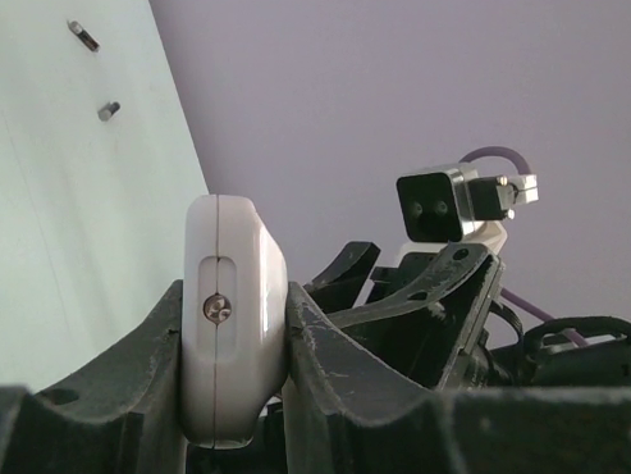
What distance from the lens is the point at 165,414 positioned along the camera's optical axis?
84 mm

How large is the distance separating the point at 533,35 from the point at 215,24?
463 mm

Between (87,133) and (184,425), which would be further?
(87,133)

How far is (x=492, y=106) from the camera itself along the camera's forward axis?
80.7cm

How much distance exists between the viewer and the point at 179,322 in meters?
0.112

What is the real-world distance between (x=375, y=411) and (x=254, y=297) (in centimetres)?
3.9

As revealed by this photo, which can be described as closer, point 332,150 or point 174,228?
point 174,228

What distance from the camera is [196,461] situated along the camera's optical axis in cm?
51.2

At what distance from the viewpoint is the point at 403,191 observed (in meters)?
0.326

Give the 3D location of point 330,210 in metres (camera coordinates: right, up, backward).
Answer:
(0.020, 0.040, -0.841)

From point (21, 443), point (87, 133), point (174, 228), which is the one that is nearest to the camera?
point (21, 443)

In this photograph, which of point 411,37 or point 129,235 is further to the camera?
point 411,37

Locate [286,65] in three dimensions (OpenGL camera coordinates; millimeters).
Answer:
(-47, 262, -840)

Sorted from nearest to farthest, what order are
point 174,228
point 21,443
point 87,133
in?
1. point 21,443
2. point 87,133
3. point 174,228

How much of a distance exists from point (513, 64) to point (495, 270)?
61.7cm

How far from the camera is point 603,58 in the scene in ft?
2.578

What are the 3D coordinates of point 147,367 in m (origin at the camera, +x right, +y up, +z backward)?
(-0.027, -0.021, -0.087)

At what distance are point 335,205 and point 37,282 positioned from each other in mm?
521

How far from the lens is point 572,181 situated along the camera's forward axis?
31.43 inches

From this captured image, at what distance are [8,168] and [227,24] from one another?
0.553m

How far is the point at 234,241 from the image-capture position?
4.10 inches

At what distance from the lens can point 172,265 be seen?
24.10 inches
